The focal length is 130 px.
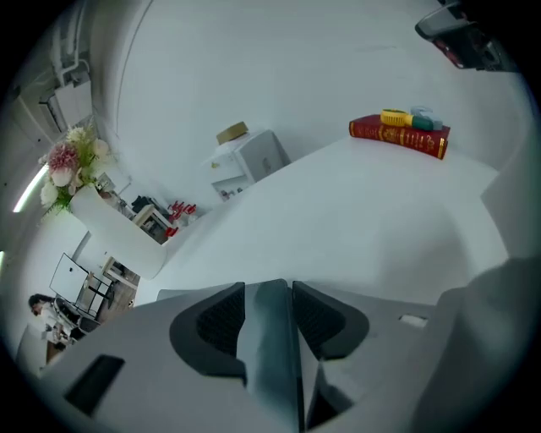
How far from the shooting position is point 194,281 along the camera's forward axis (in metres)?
0.186

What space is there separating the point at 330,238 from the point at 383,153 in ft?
0.904

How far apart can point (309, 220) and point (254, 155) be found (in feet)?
1.384

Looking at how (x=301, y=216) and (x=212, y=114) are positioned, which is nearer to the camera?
(x=301, y=216)

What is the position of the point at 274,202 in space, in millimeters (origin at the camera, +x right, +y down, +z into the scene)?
(8, -28, 253)

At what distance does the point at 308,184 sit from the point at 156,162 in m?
2.044

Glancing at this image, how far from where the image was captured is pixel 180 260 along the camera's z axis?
23.9cm

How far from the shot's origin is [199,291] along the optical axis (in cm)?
16.5

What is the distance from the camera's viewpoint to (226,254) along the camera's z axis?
20.2 centimetres

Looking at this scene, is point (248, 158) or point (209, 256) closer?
point (209, 256)

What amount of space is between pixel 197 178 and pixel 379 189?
4.730 feet

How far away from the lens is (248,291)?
0.129 meters

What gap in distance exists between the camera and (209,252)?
0.222m

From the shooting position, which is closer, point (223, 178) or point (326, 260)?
point (326, 260)

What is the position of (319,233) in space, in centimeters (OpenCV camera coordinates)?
(6.7, 2.3, 16.6)

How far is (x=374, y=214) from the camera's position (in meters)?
0.150

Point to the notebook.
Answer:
(270, 356)

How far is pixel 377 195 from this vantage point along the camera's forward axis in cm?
16.6
